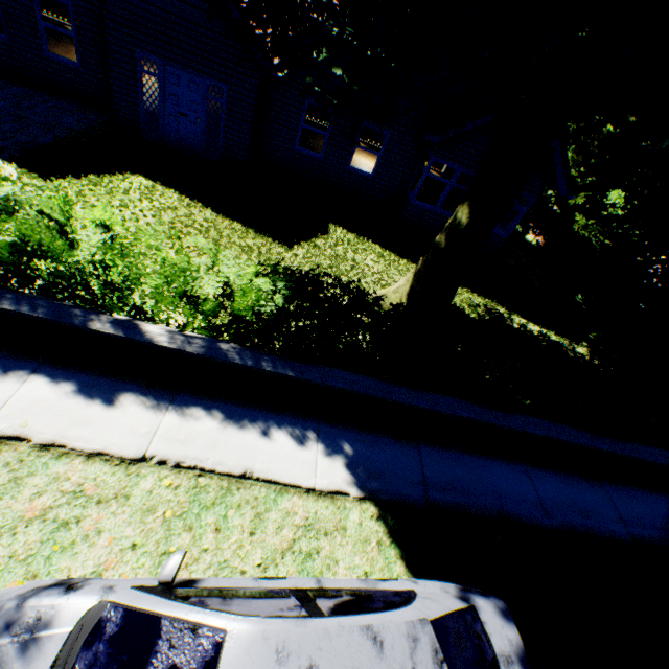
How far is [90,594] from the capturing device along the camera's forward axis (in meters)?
2.49

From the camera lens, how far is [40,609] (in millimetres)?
2389

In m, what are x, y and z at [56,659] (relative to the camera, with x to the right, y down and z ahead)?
(-1.85, 2.16, 2.22)

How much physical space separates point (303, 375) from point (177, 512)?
232 cm

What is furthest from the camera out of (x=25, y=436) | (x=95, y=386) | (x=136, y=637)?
(x=95, y=386)

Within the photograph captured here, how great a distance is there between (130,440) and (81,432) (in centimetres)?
57

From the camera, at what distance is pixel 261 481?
448 cm

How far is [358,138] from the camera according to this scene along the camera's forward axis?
38.4 feet

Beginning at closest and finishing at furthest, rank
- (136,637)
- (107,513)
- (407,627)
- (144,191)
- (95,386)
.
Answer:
(136,637) → (407,627) → (107,513) → (95,386) → (144,191)

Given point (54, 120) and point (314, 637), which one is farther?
point (54, 120)

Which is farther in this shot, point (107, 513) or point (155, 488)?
point (155, 488)

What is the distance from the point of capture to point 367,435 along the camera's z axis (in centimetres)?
554

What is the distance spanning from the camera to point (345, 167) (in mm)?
12430

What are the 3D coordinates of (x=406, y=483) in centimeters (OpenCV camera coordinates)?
(110, 229, 515)

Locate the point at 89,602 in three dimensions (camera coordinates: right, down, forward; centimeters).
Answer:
(-179, 196, 244)

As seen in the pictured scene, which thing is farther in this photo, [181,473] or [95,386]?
[95,386]

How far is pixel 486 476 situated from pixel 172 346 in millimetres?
5482

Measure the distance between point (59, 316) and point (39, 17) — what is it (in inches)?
461

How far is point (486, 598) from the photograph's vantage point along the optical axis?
3293 millimetres

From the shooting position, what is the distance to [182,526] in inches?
151

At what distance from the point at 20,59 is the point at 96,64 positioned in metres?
2.38

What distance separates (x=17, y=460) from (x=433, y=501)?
5.36 meters

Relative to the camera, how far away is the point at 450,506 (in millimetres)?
5125
